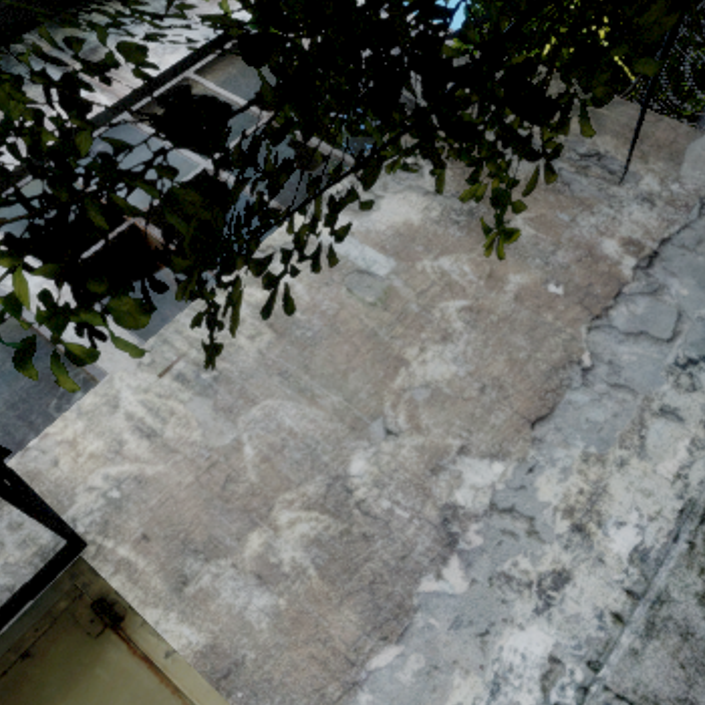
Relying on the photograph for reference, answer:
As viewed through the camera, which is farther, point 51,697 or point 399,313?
point 399,313

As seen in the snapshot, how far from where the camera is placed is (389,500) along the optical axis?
14.5 ft

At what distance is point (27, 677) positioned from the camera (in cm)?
396

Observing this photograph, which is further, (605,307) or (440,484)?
(605,307)

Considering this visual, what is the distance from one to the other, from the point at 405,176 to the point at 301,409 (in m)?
2.62

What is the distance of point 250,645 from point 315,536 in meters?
0.76

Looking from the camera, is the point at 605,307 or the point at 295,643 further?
the point at 605,307

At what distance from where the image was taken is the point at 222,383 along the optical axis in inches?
198

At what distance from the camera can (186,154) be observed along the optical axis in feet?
22.1

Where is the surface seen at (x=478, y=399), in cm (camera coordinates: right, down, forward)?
(96, 36, 478)

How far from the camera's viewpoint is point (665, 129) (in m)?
6.24

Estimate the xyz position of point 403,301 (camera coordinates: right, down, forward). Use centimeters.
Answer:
(44, -42, 533)

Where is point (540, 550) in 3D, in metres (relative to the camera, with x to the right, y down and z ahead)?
(1.25, 1.30, 4.14)

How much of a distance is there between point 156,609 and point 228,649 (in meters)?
0.55

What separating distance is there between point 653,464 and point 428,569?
176cm

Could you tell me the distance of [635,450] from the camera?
4.46m

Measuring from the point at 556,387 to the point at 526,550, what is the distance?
1279 mm

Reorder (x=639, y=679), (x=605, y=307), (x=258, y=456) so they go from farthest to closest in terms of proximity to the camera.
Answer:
(x=605, y=307)
(x=258, y=456)
(x=639, y=679)

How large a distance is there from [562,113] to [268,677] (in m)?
3.61

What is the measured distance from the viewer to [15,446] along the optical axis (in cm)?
1135

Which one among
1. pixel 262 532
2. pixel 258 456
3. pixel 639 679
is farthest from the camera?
pixel 258 456

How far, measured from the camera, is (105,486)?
464 cm

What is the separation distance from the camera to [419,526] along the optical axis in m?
4.29
